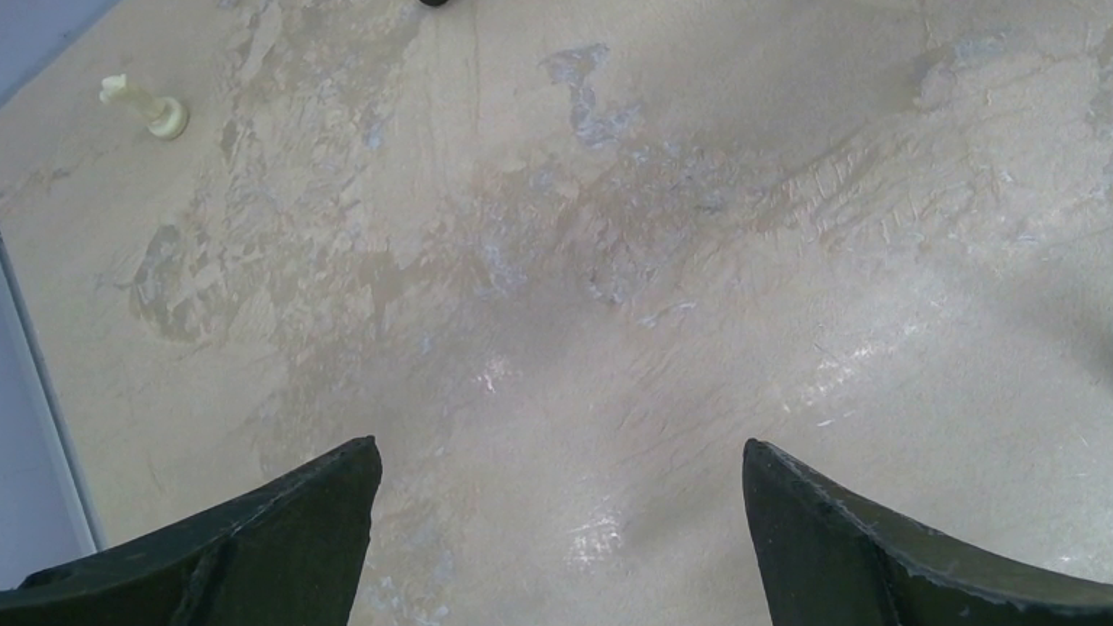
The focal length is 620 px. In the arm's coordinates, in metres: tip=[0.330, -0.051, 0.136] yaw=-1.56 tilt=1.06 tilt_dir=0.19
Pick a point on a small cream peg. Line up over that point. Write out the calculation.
Small cream peg: pixel (148, 107)
Spot straight below the gripper: (659, 461)
Offset right in the picture ≈ -0.279 m
Offset up in the picture ≈ 0.193 m
Picture right, in the arm's axes = (cos(yaw), sin(yaw)) = (cos(-1.56), sin(-1.56)) = (0.011, -1.000)
Picture up, in the arm's axes = (-sin(yaw), cos(yaw)) = (1.000, 0.011)
Move = offset right × picture right + offset up × picture up = -0.279 × (0.011, -1.000) + 0.193 × (1.000, 0.011) = (0.190, 0.281) m
Target = tip + move = (0.330, -0.051) + (0.190, 0.281) = (0.520, 0.230) m
Distance to move = √(0.190² + 0.281²) = 0.339 m
Lined up already (within 0.02 m)? 0.339 ≥ 0.02, so no
